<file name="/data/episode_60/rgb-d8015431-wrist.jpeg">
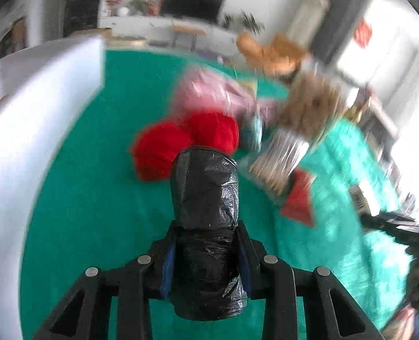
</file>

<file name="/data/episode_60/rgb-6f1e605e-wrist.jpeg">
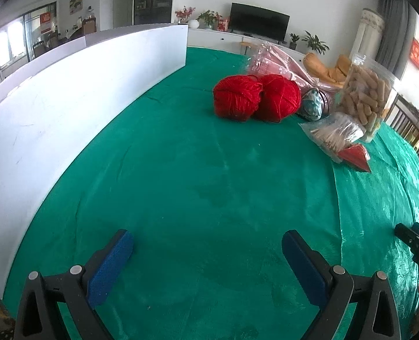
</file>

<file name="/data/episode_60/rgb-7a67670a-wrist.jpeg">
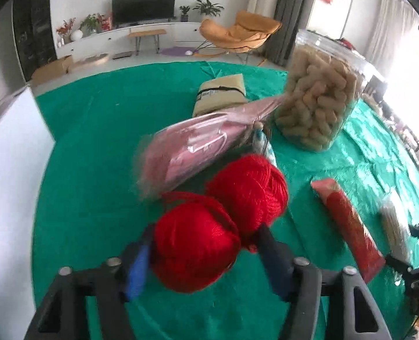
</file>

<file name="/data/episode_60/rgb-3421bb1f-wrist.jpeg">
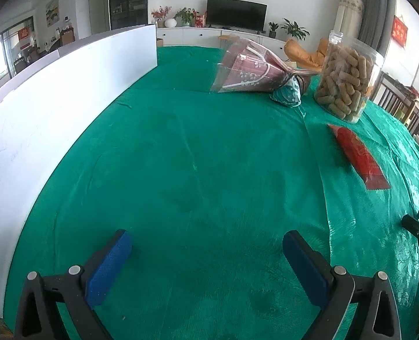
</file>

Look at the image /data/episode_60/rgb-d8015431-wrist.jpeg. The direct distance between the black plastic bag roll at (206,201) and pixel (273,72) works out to 1.88 metres.
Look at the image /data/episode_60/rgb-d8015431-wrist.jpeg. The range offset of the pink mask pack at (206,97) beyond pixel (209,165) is 0.06 metres.
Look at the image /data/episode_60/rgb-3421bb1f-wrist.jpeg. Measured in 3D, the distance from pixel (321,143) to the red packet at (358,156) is 0.06 metres.
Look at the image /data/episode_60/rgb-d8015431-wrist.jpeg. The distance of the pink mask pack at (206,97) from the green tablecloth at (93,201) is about 0.15 metres.
